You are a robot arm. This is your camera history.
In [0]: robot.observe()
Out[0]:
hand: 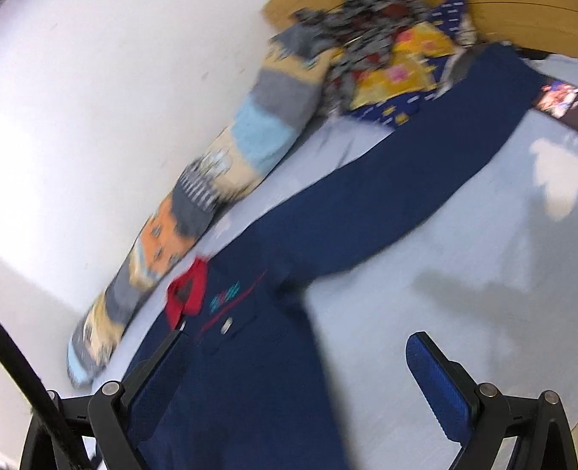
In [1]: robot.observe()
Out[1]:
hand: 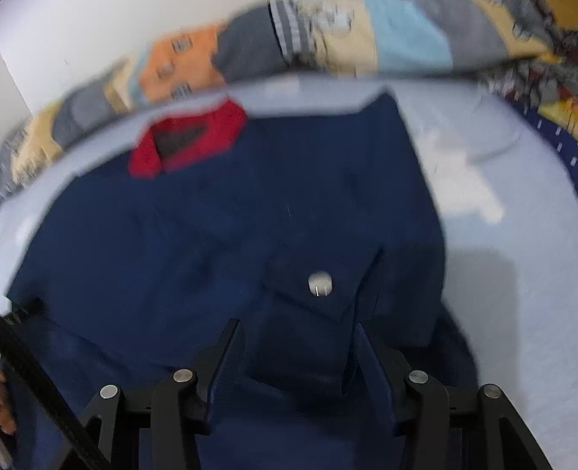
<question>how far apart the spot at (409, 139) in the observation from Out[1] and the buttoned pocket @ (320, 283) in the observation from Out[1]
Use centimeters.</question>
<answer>The distance is about 15.3 centimeters.</answer>
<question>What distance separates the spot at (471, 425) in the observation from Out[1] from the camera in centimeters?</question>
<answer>I'd estimate 4.8 centimeters.</answer>
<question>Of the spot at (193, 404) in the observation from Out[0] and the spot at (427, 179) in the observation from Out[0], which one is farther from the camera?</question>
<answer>The spot at (193, 404) in the observation from Out[0] is more distant.</answer>
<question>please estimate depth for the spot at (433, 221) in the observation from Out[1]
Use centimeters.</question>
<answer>17.1 centimeters from the camera.</answer>
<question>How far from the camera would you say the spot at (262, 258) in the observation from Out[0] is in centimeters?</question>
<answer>The spot at (262, 258) in the observation from Out[0] sits about 42.5 centimeters away.</answer>
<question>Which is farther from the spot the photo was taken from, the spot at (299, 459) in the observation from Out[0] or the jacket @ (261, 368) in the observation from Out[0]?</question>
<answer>That would be the jacket @ (261, 368) in the observation from Out[0].</answer>
